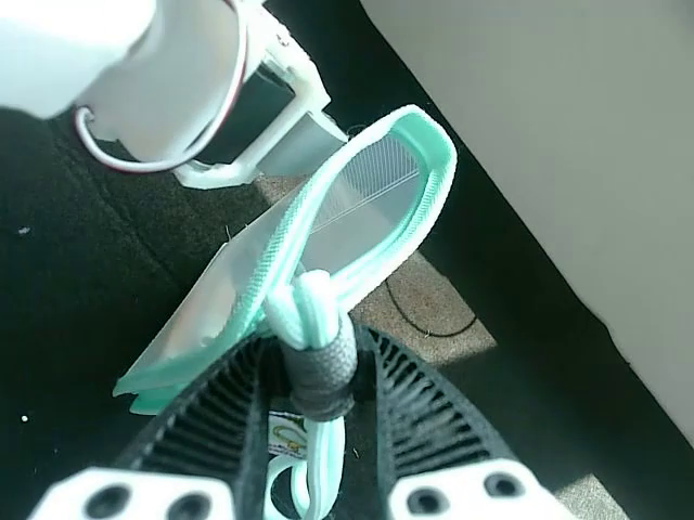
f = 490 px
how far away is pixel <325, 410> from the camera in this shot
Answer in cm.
I'd say 12.1 centimeters.
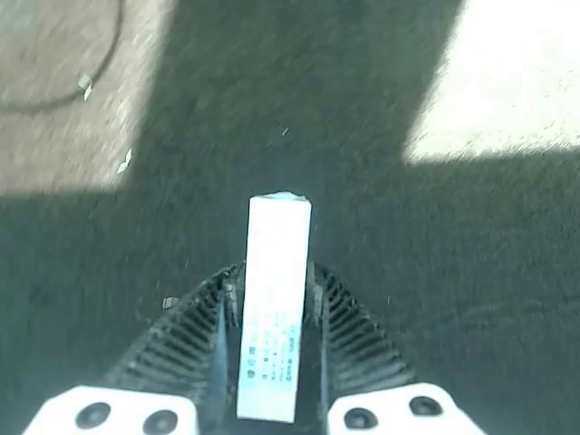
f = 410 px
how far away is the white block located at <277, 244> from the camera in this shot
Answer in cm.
I'd say 12.0 centimeters.
